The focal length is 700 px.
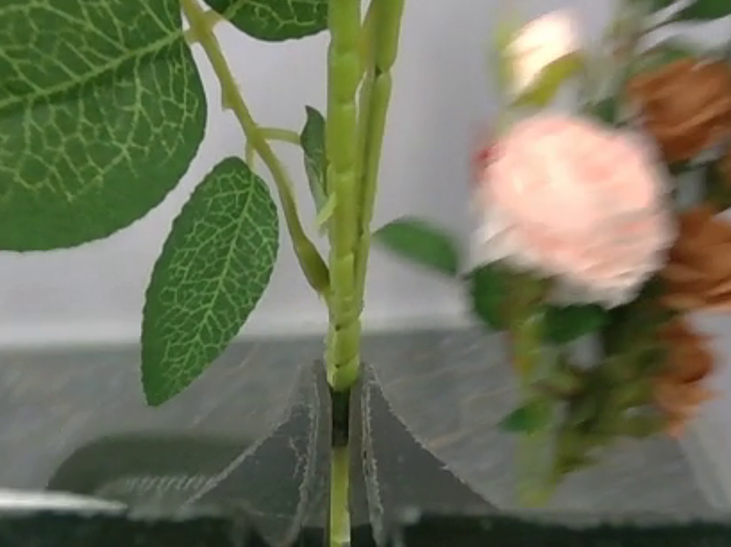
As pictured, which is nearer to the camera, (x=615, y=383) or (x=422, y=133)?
(x=615, y=383)

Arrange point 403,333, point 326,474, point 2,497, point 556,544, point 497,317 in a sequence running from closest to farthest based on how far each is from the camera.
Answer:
point 556,544
point 326,474
point 497,317
point 2,497
point 403,333

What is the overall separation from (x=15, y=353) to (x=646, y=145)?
0.713 metres

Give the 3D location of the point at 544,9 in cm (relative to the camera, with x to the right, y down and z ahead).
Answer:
(15.2, -22.5, 59.8)

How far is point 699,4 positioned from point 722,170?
7.5cm

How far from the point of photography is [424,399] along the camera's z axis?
731 mm

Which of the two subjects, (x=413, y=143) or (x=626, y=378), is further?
(x=413, y=143)

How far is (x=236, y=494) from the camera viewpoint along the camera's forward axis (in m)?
0.079

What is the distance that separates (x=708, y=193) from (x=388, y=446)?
0.263 m

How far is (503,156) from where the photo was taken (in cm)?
25.8

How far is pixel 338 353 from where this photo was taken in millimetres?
123

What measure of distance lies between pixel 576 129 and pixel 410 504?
0.682 feet

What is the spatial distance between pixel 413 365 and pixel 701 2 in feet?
1.697

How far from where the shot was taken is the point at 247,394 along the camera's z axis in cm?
73.5

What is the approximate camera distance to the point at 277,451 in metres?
0.094

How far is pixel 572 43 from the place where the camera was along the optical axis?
0.836 ft

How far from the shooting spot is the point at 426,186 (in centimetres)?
71.1

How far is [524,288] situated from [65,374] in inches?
23.53

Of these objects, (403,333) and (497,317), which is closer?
(497,317)

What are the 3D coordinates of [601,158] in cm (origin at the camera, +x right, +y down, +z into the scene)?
(8.4, -4.1, 25.0)

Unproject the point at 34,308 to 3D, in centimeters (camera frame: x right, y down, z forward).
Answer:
(-36.9, 3.9, 76.9)

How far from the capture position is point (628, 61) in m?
0.313

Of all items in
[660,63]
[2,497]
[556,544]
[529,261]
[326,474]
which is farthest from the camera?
[2,497]
